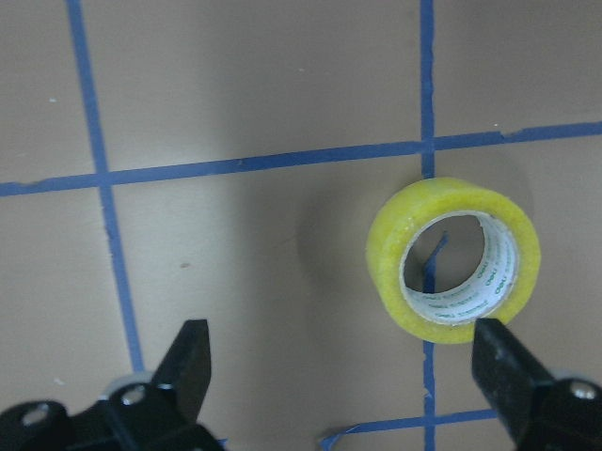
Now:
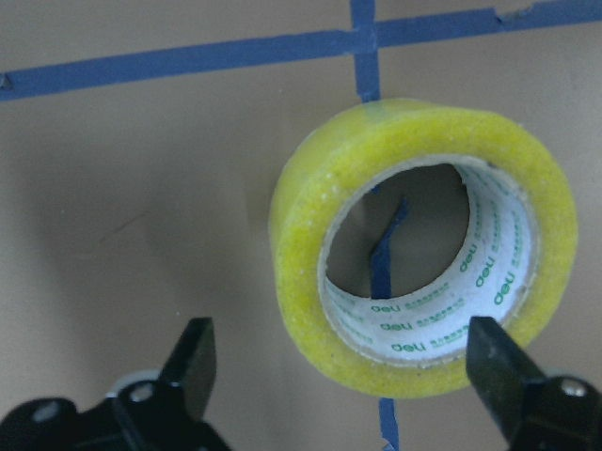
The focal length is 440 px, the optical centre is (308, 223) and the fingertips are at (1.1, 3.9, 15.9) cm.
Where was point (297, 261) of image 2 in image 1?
[390, 260]
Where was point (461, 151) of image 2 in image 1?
[476, 209]
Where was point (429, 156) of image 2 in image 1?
[460, 211]
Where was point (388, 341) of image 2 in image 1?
[434, 312]
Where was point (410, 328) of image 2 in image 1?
[446, 307]
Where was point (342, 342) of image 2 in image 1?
[409, 307]
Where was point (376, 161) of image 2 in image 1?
[433, 212]
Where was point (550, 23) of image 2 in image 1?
[532, 139]
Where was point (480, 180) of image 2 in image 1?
[488, 224]
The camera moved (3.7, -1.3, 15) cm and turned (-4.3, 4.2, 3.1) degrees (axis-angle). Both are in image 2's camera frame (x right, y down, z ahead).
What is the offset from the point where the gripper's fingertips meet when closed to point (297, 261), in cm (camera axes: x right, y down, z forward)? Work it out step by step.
Match in image 1: (390, 260)
Lens distortion: small
Without the rotation = (390, 260) rotated by (4.3, -4.2, -3.1) degrees = (358, 223)
Disparity in x = 358 − 297 = 61 px
Pixels from centre = 358 − 308 = 50 px
Depth = (focal length × move right − pixels from centre × move ahead) / disparity = (440 × 3.7 − 50 × 15) / 61 = (1628 − 750) / 61 = 878 / 61 = 14.4 cm
Right of the camera = (x − centre x) × depth / focal length = (297 − 308) × 14.4 / 440 = -0.4 cm
Down from the camera = (y − centre y) × depth / focal length = (261 − 223) × 14.4 / 440 = 1.2 cm
From the fingertips = (right, down, depth) − fingertips = (-0.4, 1.2, 14.4) − (1.1, 3.9, 15.9) = (-1.5, -2.7, -1.5) cm
Would closing now pinch that exact spot? no
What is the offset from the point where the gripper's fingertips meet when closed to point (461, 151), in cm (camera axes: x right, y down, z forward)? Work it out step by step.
Match in image 1: (476, 209)
Lens distortion: small
Without the rotation = (476, 209) rotated by (4.3, -4.2, -3.1) degrees = (439, 169)
Disparity in x = 439 − 461 = -22 px
Pixels from centre = 439 − 308 = 131 px
Depth = (focal length × move right − pixels from centre × move ahead) / disparity = (440 × 3.7 − 131 × 15) / (-22) = (1628 − 1965) / (-22) = -337 / (-22) = 15.3 cm
Right of the camera = (x − centre x) × depth / focal length = (461 − 308) × 15.3 / 440 = 5.3 cm
Down from the camera = (y − centre y) × depth / focal length = (151 − 223) × 15.3 / 440 = -2.5 cm
From the fingertips = (right, down, depth) − fingertips = (5.3, -2.5, 15.3) − (1.1, 3.9, 15.9) = (4.2, -6.4, -0.6) cm
Would closing now pinch that exact spot? no
